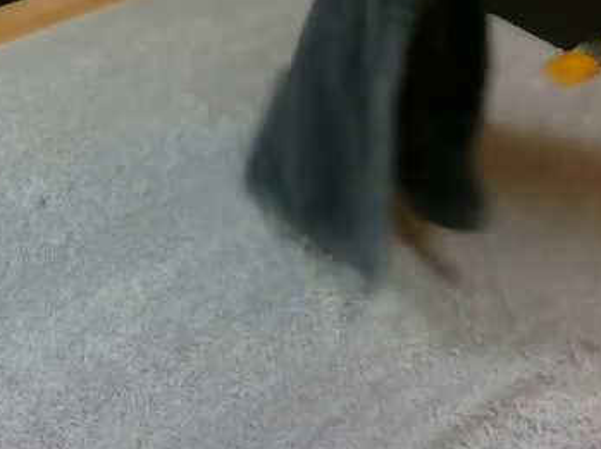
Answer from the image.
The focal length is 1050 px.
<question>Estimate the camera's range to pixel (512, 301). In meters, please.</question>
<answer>I'd estimate 0.546 meters.</answer>
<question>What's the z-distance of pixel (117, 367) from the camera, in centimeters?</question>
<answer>Looks like 48.7 centimeters.</answer>
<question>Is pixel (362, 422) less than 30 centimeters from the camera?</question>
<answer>No</answer>
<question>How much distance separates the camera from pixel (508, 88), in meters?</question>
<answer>That's 0.707 meters.</answer>
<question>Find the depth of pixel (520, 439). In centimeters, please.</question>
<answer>I'd estimate 47.9 centimeters.</answer>
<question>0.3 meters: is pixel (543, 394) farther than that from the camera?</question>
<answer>Yes</answer>
